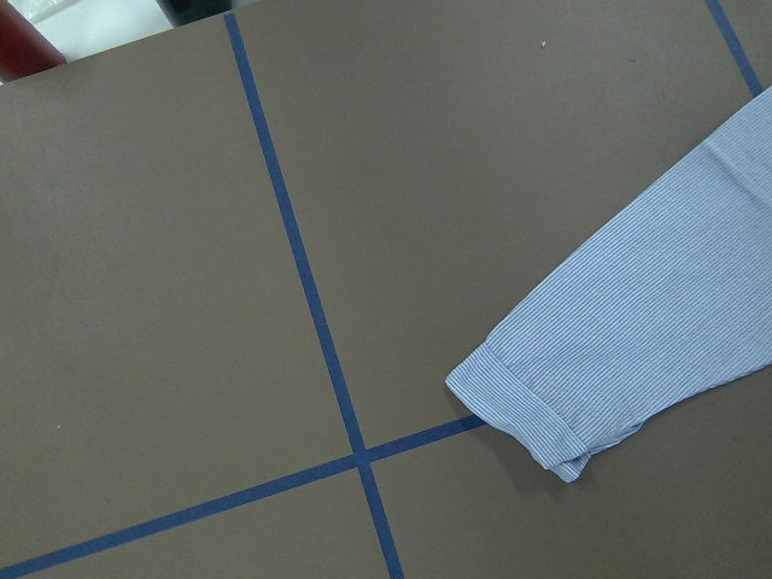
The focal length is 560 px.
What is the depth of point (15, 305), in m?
0.457
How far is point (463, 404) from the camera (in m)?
0.429
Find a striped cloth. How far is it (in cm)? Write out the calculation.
Pixel: (653, 316)
Endpoints: (602, 229), (731, 379)
Span in the image = sqrt((731 - 602)**2 + (379 - 229)**2) = 198 px
Actual span ~ 14.8 cm
Depth = focal length * actual span / span in the image = 560 * 14.8 / 198 = 41.9 cm
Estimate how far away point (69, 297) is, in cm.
45.7
